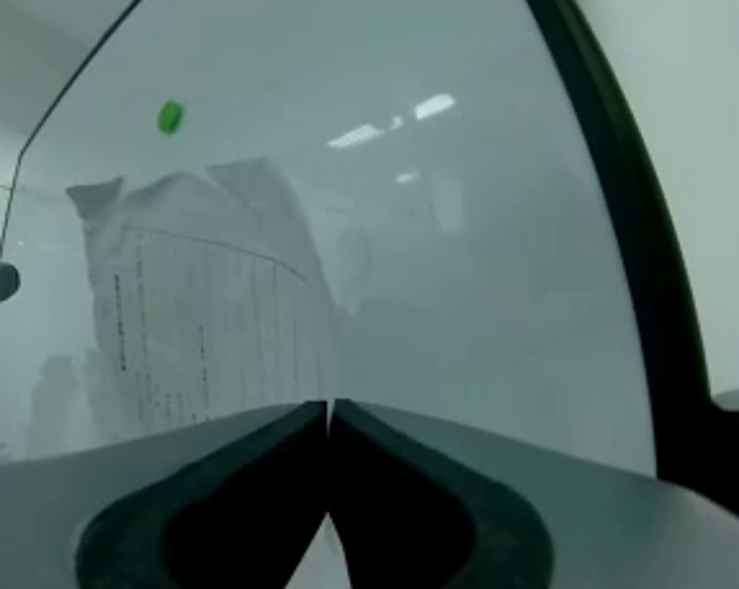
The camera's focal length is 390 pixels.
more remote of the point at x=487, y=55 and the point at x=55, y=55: The point at x=55, y=55.
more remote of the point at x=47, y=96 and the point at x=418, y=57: The point at x=47, y=96.
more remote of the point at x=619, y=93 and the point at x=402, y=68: The point at x=402, y=68.
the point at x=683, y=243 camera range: 117 millimetres.
